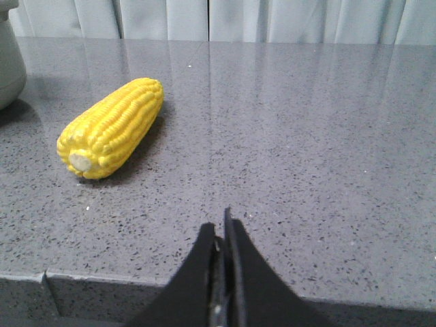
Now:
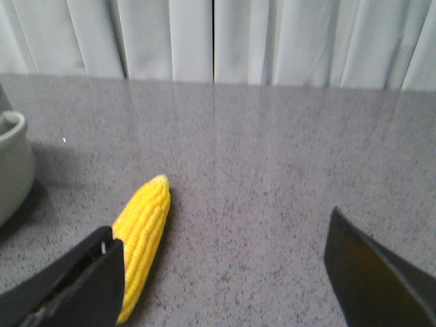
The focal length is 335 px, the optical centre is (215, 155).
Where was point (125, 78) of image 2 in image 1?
[121, 38]
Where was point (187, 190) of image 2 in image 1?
[181, 102]
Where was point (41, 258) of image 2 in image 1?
[28, 141]
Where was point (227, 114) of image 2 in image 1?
[222, 58]
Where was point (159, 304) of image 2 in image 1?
[150, 168]
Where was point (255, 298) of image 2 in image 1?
[251, 165]
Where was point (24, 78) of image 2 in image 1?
[20, 38]
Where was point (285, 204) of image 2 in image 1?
[281, 109]
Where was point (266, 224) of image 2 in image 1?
[261, 121]
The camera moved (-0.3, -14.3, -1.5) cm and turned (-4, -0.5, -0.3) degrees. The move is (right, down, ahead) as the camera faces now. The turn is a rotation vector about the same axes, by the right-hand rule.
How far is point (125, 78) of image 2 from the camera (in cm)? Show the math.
In image 1: (121, 38)
Lens distortion: small
Corrected for the turn = (121, 38) rotated by (4, 0.5, 0.3) degrees = (122, 11)
Disparity in y = 11 - 78 = -67 px
Pixels from centre = 11 - 155 = -144 px
Depth = (focal length × move down - pixels from centre × move ahead) / disparity = (335 × (-14.3) - (-144) × (-1.5)) / (-67) = (-4790.5 - 216) / (-67) = -5006.5 / (-67) = 74.7 cm
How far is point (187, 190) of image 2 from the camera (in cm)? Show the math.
In image 1: (181, 102)
Lens distortion: small
Corrected for the turn = (181, 102) rotated by (4, 0.5, 0.3) degrees = (184, 78)
Disparity in y = 78 - 190 = -112 px
Pixels from centre = 78 - 155 = -77 px
Depth = (focal length × move down - pixels from centre × move ahead) / disparity = (335 × (-14.3) - (-77) × (-1.5)) / (-112) = (-4790.5 - 115.5) / (-112) = -4906 / (-112) = 43.8 cm
